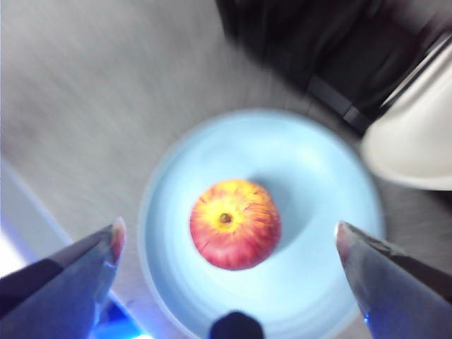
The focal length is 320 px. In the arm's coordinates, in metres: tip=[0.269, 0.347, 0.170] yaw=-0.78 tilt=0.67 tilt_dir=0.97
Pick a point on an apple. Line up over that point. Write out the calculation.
Apple: pixel (236, 224)
Spot straight below the gripper: (247, 242)
Error right in the picture ≈ -0.008 m
Error up in the picture ≈ 0.012 m
Picture right, in the arm's axes = (cos(yaw), sin(yaw)) = (cos(-0.78), sin(-0.78)) = (0.711, -0.703)
Picture up, in the arm's axes = (-sin(yaw), cos(yaw)) = (0.703, 0.711)
Move = error right · picture right + error up · picture up = -0.008 · (0.711, -0.703) + 0.012 · (0.703, 0.711) = (0.003, 0.014) m
New position = tip + move = (0.269, 0.347) + (0.003, 0.014) = (0.272, 0.361) m
Length of the move = √(0.003² + 0.014²) = 0.014 m
Lined up to begin with (within 0.02 m)? 0.014 < 0.02, so yes
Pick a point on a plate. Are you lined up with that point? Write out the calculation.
Plate: pixel (311, 183)
Spot straight below the gripper: (247, 242)
Error right in the picture ≈ 0.052 m
Error up in the picture ≈ 0.054 m
Picture right, in the arm's axes = (cos(yaw), sin(yaw)) = (cos(-0.78), sin(-0.78)) = (0.711, -0.703)
Picture up, in the arm's axes = (-sin(yaw), cos(yaw)) = (0.703, 0.711)
Move = error right · picture right + error up · picture up = 0.052 · (0.711, -0.703) + 0.054 · (0.703, 0.711) = (0.075, 0.002) m
New position = tip + move = (0.269, 0.347) + (0.075, 0.002) = (0.344, 0.349) m
Length of the move = √(0.075² + 0.002²) = 0.075 m
Lined up (within 0.02 m)? 0.075 ≥ 0.02, so no
